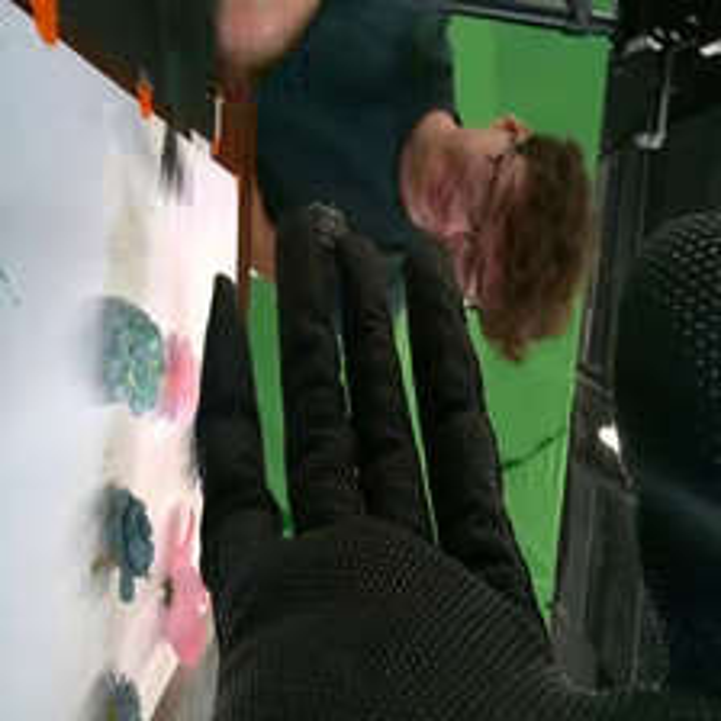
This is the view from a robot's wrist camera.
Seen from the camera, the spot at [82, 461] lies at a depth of 0.23 m.
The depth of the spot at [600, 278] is 2.79 m.
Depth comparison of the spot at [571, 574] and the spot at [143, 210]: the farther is the spot at [571, 574].
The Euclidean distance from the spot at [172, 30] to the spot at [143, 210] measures 0.10 m.
